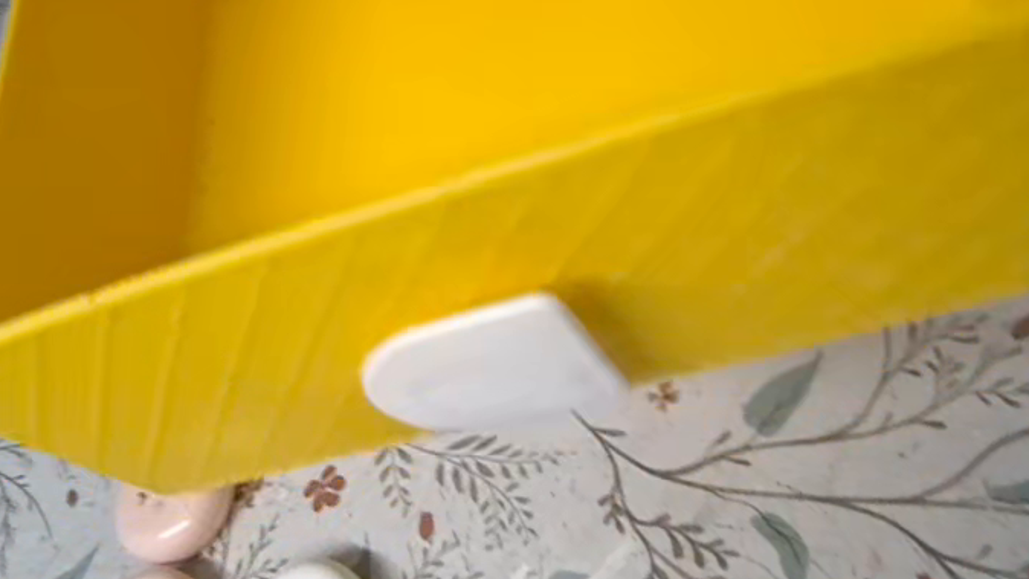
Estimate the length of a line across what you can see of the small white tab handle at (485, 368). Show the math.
True size ≈ 3.7 cm
Endpoints: (366, 396), (597, 343)
Apparent size = √((597 − 366)² + (396 − 343)²) = 237 px
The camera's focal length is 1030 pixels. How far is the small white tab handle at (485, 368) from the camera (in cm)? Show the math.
Depth = focal length × true size / apparent size = 1030 × 3.7 / 237 = 16.1 cm
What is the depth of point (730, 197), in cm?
13.8
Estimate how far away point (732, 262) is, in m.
0.15
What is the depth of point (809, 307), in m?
0.16
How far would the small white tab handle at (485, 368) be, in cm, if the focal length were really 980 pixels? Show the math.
Depth = focal length × true size / apparent size = 980 × 3.7 / 237 = 15.3 cm
